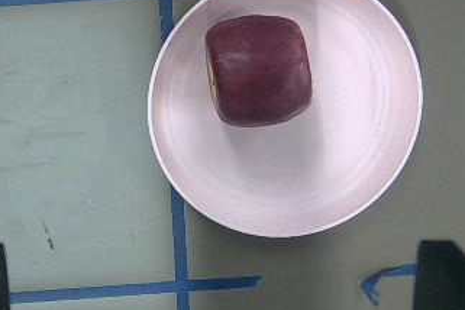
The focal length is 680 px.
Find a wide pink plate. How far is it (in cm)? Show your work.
Position in the image: (365, 139)
Opposite edges: (148, 103), (422, 103)
Span in pixels = 422 - 148 = 274 px
Real span ≈ 19.6 cm
Distance from the camera = focal length * real span / span in pixels = 680 * 19.6 / 274 = 48.6 cm
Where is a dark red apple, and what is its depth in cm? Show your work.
Position in the image: (261, 68)
Opposite edges: (250, 14), (267, 124)
Span in pixels = sqrt((267 - 250)^2 + (124 - 14)^2) = 111 px
Real span ≈ 7.3 cm
Distance from the camera = focal length * real span / span in pixels = 680 * 7.3 / 111 = 44.7 cm
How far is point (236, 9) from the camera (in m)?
0.48
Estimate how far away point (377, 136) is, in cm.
50.5
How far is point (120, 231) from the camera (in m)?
0.53
